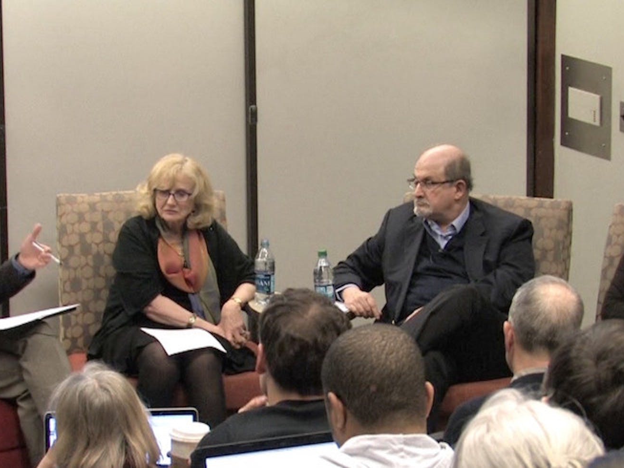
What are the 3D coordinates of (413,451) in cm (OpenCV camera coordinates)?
(18, 39, 469)

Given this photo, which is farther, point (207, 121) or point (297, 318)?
point (207, 121)

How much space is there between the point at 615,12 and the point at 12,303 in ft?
10.4

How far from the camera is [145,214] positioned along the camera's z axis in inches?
389

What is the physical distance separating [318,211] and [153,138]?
102 centimetres

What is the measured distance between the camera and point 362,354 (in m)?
4.95

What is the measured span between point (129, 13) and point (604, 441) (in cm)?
662

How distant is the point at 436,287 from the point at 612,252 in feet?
2.57

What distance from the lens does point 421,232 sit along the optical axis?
10.1m

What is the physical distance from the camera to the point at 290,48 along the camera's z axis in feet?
38.4

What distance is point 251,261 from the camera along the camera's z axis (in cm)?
1028

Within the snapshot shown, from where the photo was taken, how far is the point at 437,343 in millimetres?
8872

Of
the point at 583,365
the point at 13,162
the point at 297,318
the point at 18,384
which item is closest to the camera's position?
the point at 583,365

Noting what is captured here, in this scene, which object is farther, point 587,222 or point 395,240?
point 587,222

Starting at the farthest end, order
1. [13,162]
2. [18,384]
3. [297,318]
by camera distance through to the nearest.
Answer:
[13,162], [18,384], [297,318]

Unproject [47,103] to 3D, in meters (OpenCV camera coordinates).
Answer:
(-1.10, -0.54, 10.94)

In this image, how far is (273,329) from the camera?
5927 mm

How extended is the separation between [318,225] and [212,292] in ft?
6.92

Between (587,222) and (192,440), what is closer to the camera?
(192,440)

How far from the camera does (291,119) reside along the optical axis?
11824 millimetres

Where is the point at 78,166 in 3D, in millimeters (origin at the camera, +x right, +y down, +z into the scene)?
(-986, -283, 11099)

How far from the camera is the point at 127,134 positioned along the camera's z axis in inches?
443

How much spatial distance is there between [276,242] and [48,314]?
3.04 m
